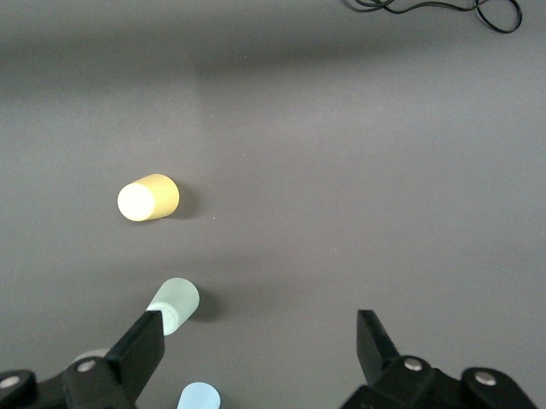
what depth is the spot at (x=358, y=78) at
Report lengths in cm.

53.2

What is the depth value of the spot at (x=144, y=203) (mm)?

487

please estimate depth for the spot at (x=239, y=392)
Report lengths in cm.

62.2

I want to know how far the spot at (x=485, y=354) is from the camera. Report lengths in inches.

23.5

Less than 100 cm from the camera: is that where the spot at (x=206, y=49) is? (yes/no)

yes

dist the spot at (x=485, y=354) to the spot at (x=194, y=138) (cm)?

64.7

